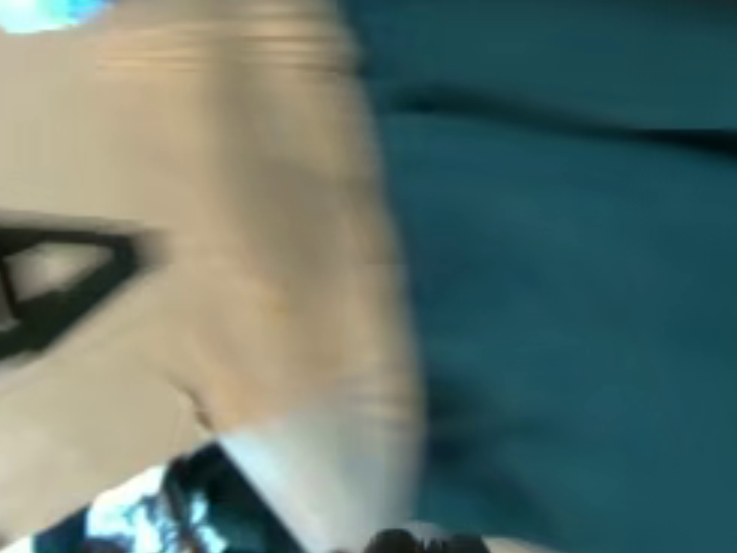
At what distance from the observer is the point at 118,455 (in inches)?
41.37

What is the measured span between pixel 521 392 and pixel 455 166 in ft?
0.22

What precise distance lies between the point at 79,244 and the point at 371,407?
18.6 centimetres

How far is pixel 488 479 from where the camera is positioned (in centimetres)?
30.8

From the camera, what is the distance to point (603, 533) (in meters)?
0.26

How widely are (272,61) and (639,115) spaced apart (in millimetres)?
279

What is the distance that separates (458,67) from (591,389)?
0.285 ft

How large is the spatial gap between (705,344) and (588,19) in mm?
71

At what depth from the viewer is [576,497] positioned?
0.879 ft

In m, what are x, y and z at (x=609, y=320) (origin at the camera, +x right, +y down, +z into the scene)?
(0.057, 0.010, 0.228)

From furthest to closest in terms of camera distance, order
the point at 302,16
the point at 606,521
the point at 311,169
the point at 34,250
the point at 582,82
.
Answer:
1. the point at 311,169
2. the point at 302,16
3. the point at 34,250
4. the point at 606,521
5. the point at 582,82

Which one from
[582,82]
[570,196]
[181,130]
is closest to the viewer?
[582,82]

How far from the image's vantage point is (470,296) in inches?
11.13

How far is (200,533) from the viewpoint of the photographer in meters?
3.66

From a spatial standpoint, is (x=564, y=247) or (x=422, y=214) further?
(x=422, y=214)

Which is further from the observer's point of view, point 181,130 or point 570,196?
point 181,130

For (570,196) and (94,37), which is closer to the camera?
(570,196)

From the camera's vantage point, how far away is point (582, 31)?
7.70 inches

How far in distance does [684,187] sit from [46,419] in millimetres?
927

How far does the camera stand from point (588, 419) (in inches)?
9.83

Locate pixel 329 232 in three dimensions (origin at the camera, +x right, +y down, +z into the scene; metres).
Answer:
(-0.017, -0.021, 0.457)

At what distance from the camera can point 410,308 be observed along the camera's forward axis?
0.32 metres

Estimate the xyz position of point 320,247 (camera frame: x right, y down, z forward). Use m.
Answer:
(-0.022, -0.014, 0.474)
